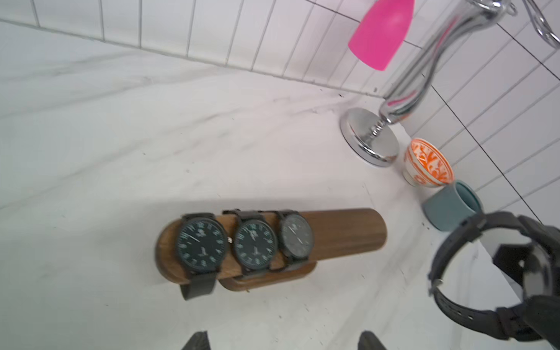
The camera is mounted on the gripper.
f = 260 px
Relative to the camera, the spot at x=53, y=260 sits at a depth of 8.4 in.
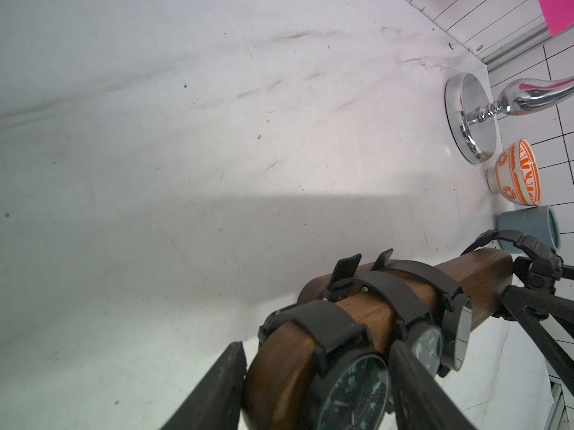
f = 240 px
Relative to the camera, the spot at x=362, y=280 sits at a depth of 4.7 in.
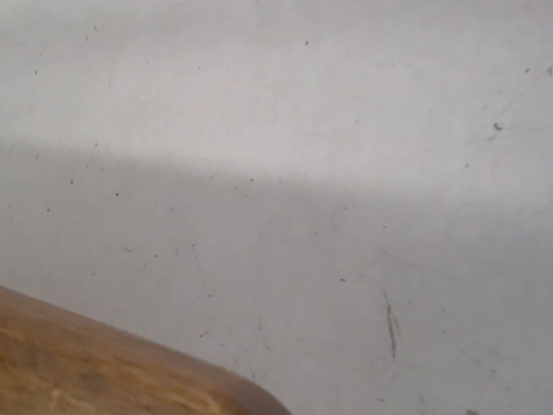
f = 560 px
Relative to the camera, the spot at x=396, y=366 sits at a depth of 6.3 in.
